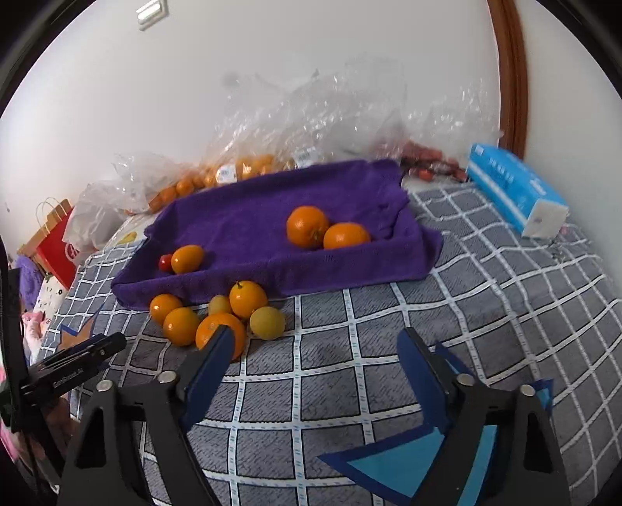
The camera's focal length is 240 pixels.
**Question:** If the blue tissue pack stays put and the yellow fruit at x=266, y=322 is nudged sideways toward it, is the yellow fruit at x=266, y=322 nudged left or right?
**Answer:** right

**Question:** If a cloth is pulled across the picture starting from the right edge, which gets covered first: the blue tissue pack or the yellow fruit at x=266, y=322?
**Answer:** the blue tissue pack

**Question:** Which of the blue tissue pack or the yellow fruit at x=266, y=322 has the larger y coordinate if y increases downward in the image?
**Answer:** the yellow fruit

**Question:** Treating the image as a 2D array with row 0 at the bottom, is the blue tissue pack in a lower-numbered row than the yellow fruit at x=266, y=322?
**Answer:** no

